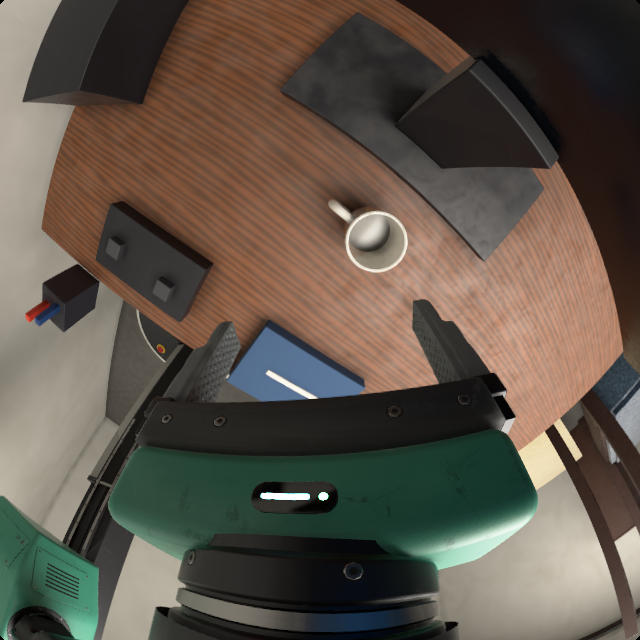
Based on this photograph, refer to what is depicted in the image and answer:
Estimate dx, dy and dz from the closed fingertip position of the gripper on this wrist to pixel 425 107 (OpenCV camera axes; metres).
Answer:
(0.097, -0.201, 0.020)

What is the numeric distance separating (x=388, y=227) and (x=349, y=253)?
0.104 meters

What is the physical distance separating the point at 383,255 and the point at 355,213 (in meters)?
0.070

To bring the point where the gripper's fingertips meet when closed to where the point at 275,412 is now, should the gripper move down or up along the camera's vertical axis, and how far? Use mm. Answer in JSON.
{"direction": "down", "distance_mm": 24}

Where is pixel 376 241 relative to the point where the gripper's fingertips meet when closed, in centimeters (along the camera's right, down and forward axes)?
(8.3, -12.0, 22.2)

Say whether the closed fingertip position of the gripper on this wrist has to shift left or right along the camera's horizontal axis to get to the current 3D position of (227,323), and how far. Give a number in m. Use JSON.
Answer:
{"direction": "left", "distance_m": 0.059}

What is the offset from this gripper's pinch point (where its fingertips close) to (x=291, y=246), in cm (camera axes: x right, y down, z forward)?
(-4.5, -11.5, 23.7)

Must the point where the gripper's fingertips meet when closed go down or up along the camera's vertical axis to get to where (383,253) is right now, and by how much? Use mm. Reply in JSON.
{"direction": "up", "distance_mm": 97}

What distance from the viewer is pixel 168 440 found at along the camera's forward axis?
0.220ft

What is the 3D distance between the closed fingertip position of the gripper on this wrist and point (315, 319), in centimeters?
29.7

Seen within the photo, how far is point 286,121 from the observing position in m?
0.310

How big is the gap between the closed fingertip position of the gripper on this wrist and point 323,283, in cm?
27.2

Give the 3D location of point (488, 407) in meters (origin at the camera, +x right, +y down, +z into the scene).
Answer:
(0.046, 0.024, 0.062)

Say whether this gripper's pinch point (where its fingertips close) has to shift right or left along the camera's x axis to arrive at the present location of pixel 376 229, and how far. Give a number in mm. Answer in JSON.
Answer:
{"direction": "right", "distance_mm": 82}

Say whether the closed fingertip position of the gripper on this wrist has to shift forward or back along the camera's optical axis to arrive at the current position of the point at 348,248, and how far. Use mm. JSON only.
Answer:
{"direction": "forward", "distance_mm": 151}

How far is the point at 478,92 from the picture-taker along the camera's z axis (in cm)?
11.2

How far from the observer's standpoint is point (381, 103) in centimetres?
27.5

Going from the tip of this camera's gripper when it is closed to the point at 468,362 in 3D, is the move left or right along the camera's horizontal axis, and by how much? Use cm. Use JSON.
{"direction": "right", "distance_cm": 5.8}

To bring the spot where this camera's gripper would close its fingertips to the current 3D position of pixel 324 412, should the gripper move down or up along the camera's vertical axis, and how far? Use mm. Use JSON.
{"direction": "down", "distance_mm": 23}

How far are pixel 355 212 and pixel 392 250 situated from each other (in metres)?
0.072
